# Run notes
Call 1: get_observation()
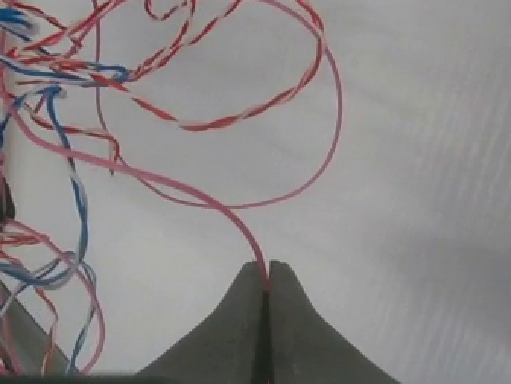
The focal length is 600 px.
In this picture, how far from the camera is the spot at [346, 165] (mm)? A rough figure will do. 217 mm
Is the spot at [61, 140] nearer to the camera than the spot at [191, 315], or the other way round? the spot at [191, 315]
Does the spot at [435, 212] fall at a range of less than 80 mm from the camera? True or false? false
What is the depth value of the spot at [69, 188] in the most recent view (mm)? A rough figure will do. 339 mm
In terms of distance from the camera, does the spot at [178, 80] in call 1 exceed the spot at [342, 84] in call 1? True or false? true
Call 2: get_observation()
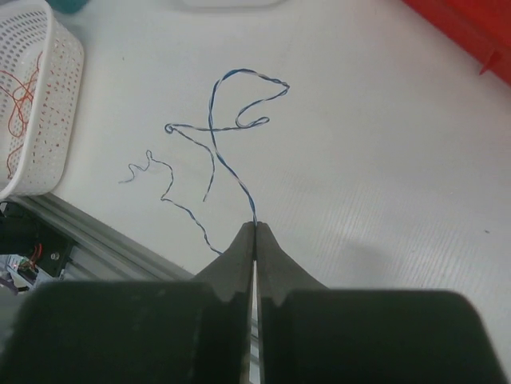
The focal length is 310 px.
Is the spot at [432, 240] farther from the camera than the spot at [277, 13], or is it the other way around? the spot at [277, 13]
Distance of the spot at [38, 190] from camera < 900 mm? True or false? true
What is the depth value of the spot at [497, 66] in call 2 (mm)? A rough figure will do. 315 mm
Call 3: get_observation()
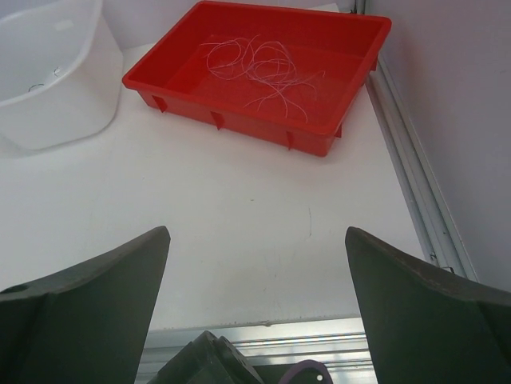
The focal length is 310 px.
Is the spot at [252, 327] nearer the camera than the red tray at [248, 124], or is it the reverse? the spot at [252, 327]
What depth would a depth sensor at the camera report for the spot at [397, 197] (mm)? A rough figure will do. 459 mm
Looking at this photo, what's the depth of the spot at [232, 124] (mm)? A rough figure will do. 561 mm
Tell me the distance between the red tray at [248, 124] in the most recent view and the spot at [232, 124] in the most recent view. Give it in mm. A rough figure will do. 43 mm
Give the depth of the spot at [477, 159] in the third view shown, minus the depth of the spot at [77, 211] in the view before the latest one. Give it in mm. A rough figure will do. -134 mm
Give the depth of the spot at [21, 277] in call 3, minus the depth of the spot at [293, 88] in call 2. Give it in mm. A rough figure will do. 87 mm
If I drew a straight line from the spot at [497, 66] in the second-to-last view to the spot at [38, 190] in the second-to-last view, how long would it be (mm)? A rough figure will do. 665 mm
